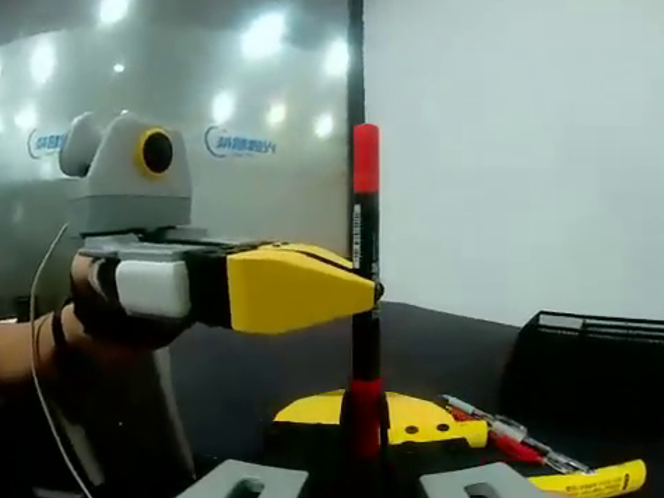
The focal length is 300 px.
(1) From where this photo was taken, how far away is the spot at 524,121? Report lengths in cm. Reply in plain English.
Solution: Somewhere near 54.2 centimetres.
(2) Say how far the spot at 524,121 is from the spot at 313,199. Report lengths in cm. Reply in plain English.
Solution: My estimate is 70.3 centimetres.
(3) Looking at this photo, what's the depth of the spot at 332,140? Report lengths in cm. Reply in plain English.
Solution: 104.0 centimetres or so.
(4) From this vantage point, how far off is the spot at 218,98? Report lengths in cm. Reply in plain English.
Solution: The spot at 218,98 sits about 81.6 centimetres away.
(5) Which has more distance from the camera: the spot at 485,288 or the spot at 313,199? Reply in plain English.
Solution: Probably the spot at 313,199.
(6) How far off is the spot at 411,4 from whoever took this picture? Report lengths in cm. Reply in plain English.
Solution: 80.1 centimetres or so.
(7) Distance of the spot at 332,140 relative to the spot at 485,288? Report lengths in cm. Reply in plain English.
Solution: Best guess: 73.5 centimetres.
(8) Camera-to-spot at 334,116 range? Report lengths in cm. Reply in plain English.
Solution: Its depth is about 104.1 centimetres.
